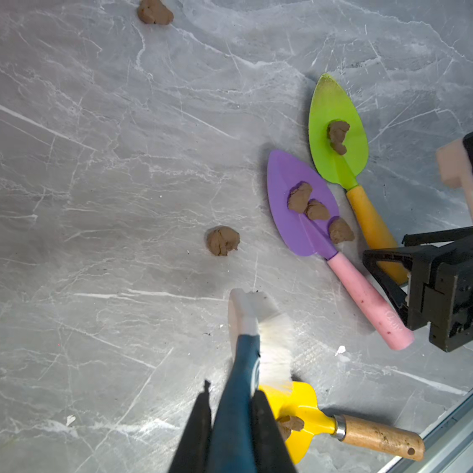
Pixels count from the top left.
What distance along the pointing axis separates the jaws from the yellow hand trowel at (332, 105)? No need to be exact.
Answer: 27 cm
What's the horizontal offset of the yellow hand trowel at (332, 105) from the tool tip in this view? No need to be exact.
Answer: right 11 cm
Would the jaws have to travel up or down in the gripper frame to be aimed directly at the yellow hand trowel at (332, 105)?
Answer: up
